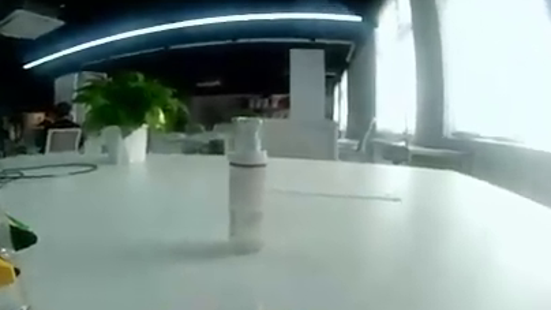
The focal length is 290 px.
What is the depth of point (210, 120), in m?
4.972
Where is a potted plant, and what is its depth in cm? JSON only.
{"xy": [127, 101], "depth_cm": 80.1}
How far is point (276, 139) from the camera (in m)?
1.244
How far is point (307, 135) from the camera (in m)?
1.194
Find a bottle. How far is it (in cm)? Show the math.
Location: (248, 159)
Edge pixels: (229, 185), (263, 185)
Apparent size = 263 − 229 = 34 px
True size ≈ 3.0 cm
Depth = focal length × true size / apparent size = 290 × 3.0 / 34 = 25.6 cm
